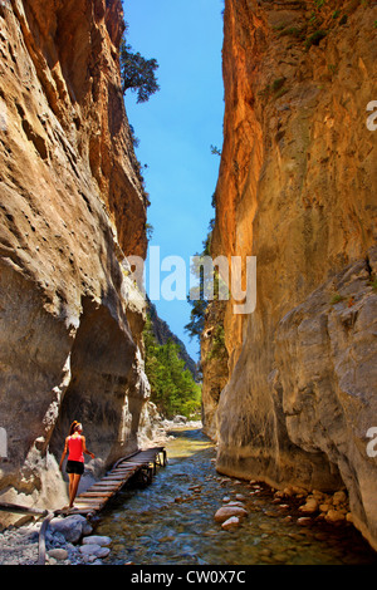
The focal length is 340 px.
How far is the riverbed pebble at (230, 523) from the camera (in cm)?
574.2
